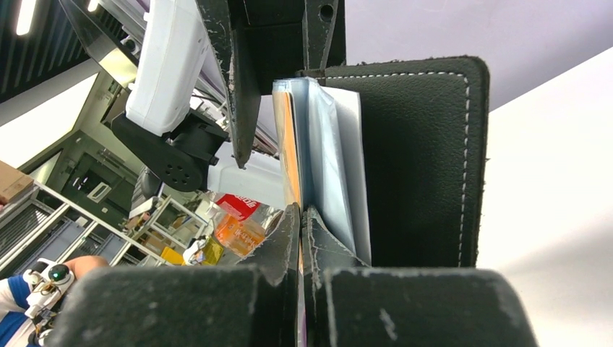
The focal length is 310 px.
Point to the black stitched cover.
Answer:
[419,160]

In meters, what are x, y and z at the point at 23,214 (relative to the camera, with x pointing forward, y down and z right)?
(3.008, 0.386, -2.733)

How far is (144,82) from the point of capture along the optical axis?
0.34 meters

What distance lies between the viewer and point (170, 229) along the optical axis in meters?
4.46

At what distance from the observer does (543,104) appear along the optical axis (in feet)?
1.61

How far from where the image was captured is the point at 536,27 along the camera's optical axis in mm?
508

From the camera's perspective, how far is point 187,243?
4.36 meters

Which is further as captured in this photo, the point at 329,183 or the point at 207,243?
the point at 207,243

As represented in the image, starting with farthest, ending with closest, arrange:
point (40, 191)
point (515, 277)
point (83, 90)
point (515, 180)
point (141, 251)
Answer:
point (83, 90)
point (141, 251)
point (40, 191)
point (515, 180)
point (515, 277)

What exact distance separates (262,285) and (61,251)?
12.917 feet

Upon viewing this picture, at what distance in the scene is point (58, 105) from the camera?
379.9 centimetres

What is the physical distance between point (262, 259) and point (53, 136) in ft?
17.38

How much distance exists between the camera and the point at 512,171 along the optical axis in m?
0.45

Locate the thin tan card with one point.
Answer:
[288,144]

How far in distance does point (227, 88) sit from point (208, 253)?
141.41 inches

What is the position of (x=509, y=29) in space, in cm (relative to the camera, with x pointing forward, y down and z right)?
(51.8, -24.3, 34.3)

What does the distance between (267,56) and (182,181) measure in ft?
0.84

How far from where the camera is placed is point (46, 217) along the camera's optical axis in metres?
3.10

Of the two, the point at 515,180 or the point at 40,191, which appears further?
the point at 40,191
